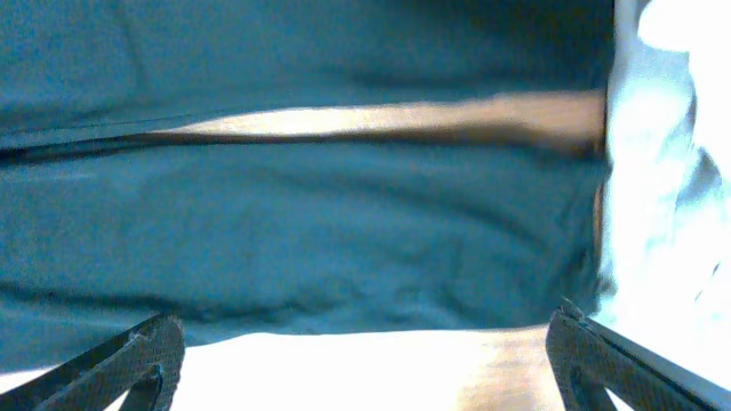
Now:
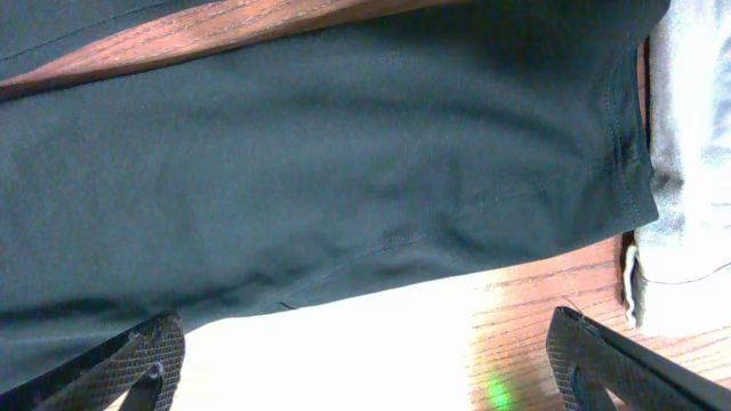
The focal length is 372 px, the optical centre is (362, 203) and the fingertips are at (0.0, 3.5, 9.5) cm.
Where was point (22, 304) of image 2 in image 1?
[102, 292]
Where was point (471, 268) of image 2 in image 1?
[460, 326]
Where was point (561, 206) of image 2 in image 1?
[532, 291]
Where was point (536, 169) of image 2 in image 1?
[517, 261]
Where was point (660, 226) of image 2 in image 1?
[601, 319]
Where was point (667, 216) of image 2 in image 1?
[606, 312]
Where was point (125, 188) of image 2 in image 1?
[213, 219]
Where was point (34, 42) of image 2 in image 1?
[186, 111]
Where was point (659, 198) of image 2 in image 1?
[601, 298]
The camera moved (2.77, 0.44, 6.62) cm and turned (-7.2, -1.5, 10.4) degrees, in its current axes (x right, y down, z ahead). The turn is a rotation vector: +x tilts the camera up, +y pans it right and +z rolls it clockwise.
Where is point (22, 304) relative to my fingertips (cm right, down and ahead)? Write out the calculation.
Same point in image 1: (102, 292)
Lens distortion: small
Corrected for the turn = (102, 292) rotated by (7.2, 1.5, -10.4) degrees = (138, 285)
Parallax in x = 138 - 22 = 116 px
Pixels from centre = 138 - 362 = -224 px
Depth = (focal length · move right - pixels from centre · move ahead) / parallax = (372 · 2.77 - (-224) · 6.62) / 116 = (1030.44 - (-1482.88)) / 116 = 2513.32 / 116 = 21.7 cm
Right of the camera ≈ -20.1 cm
Down from the camera ≈ 5.9 cm
From the fingertips = (right, down, depth) - fingertips = (-20.1, 5.9, 21.7) - (0.0, 3.5, 9.5) = (-20.1, 2.4, 12.2) cm
Is that point where the fingertips would close? no
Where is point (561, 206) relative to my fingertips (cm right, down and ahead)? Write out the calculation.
Same point in image 1: (532, 291)
Lens distortion: small
Corrected for the turn = (532, 291) rotated by (7.2, 1.5, -10.4) degrees = (550, 211)
Parallax in x = 550 - 561 = -11 px
Pixels from centre = 550 - 362 = 188 px
Depth = (focal length · move right - pixels from centre · move ahead) / parallax = (372 · 2.77 - 188 · 6.62) / (-11) = (1030.44 - 1244.56) / (-11) = -214.12 / (-11) = 19.5 cm
Right of the camera = (x - centre x) · depth / focal length = (561 - 362) · 19.5 / 372 = 10.4 cm
Down from the camera = (y - centre y) · depth / focal length = (206 - 203) · 19.5 / 372 = 0.2 cm
From the fingertips = (right, down, depth) - fingertips = (10.4, 0.2, 19.5) - (0.0, 3.5, 9.5) = (10.4, -3.3, 10.0) cm
Is that point where the fingertips would close? no
